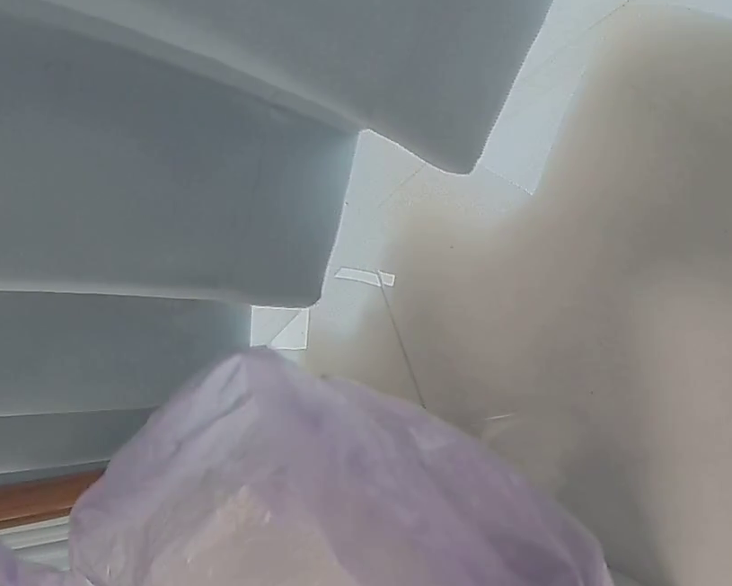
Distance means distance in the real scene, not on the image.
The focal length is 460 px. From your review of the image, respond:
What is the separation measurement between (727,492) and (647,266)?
0.464ft

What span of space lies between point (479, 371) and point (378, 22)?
0.755 feet

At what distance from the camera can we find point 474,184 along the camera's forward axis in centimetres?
34.2

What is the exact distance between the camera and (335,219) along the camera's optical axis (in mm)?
406

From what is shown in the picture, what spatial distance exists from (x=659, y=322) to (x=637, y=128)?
0.123m

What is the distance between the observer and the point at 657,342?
22.5cm

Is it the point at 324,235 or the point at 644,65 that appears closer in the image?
the point at 644,65

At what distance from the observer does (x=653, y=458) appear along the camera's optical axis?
0.720 feet

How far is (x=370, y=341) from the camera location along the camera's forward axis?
421 millimetres

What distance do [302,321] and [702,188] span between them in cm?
40.2

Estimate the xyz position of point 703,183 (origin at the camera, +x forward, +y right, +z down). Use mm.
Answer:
(211, 182, -68)

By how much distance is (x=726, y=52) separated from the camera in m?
0.203

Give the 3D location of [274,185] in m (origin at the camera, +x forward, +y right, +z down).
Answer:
(0.366, -0.071, -0.080)

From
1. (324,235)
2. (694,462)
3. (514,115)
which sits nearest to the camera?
(694,462)

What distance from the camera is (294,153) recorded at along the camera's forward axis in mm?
368

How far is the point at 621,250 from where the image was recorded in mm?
248

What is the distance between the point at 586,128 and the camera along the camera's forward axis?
0.896 feet

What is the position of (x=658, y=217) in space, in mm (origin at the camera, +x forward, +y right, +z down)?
(231, 164, -48)

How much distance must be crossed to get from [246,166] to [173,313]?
0.629 ft

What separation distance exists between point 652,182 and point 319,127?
25.3 cm

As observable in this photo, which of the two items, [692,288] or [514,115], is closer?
[692,288]

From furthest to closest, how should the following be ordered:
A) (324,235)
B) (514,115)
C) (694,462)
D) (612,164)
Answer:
1. (324,235)
2. (514,115)
3. (612,164)
4. (694,462)
